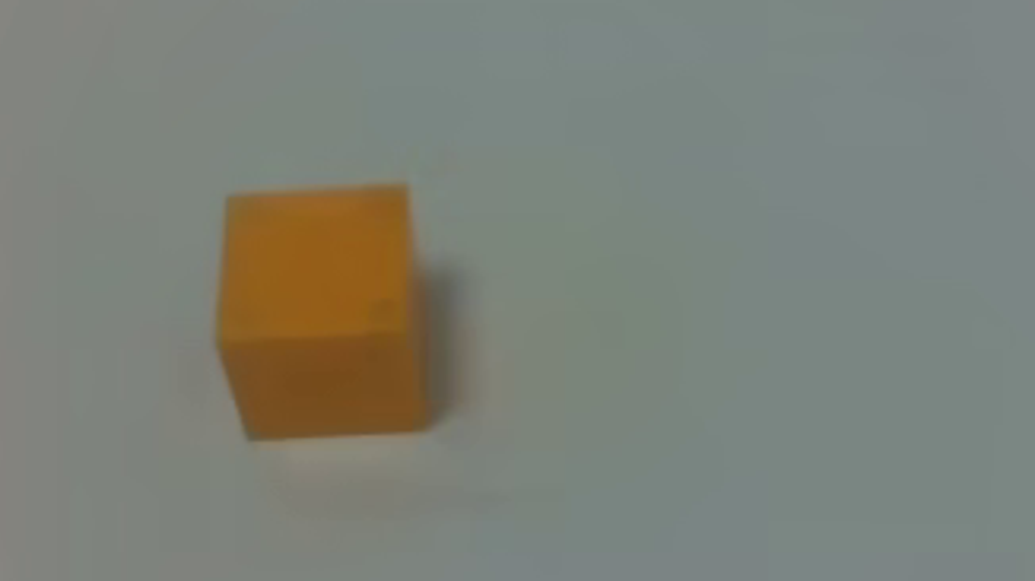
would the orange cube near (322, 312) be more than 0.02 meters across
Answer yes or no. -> yes
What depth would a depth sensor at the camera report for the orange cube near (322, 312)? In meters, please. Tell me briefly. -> From where the picture was taken, the orange cube near (322, 312) is about 0.377 meters away.
